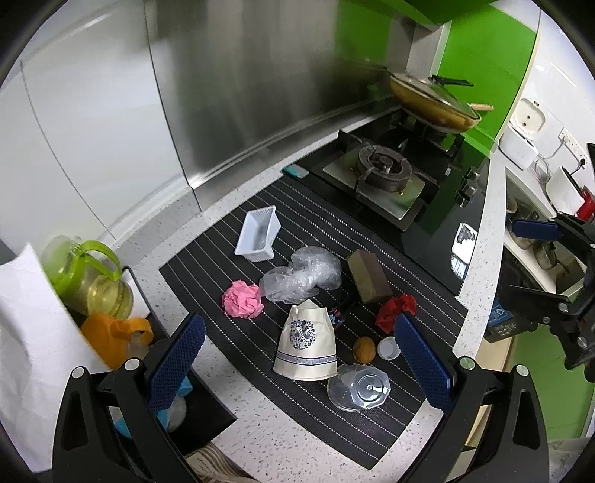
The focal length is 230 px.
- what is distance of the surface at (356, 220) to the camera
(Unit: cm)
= 39.3
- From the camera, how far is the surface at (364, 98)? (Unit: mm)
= 557
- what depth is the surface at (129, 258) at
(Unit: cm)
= 30.7
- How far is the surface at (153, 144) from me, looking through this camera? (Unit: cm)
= 24.3
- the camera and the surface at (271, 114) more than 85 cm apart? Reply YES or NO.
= NO
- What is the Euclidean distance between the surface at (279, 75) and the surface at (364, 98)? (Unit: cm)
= 36.3
